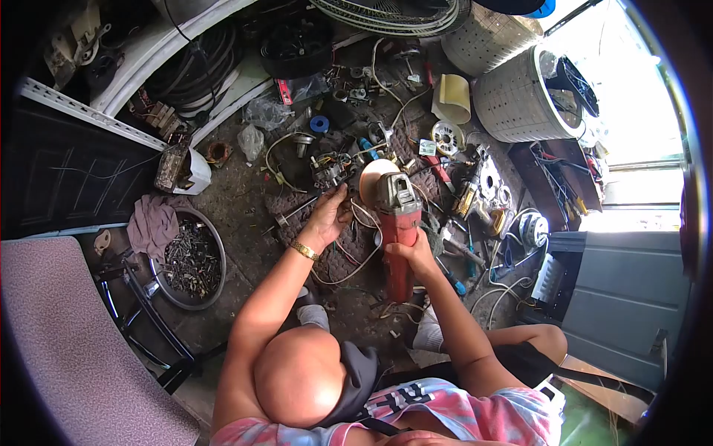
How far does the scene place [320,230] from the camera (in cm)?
40.5

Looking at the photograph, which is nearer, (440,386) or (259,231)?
(440,386)

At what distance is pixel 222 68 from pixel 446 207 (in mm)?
755

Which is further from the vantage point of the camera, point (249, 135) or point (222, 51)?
point (249, 135)

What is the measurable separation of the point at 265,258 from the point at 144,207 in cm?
42.7

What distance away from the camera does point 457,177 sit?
2.192ft

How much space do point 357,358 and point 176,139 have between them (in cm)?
64.1

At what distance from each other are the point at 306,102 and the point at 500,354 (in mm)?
810

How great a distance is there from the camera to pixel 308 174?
1.995 ft

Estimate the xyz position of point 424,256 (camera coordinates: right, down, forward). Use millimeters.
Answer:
(136, 58, 392)

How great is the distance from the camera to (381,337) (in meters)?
0.671

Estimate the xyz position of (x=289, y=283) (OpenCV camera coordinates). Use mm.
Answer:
(-101, 103, 375)

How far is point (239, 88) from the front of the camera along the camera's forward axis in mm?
534

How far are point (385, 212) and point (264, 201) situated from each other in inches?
15.26

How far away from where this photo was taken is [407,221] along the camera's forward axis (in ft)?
1.267

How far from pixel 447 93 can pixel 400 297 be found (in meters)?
0.582

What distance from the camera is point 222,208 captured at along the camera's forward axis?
616mm

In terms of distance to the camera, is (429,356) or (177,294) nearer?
(177,294)

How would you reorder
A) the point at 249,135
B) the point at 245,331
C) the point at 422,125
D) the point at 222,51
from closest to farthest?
the point at 245,331 < the point at 222,51 < the point at 249,135 < the point at 422,125

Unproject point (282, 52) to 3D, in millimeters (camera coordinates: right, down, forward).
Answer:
(-176, -458, 469)

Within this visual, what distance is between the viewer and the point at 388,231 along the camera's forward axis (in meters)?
0.401

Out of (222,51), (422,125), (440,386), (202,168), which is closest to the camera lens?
(440,386)

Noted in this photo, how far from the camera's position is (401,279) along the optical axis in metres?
0.430
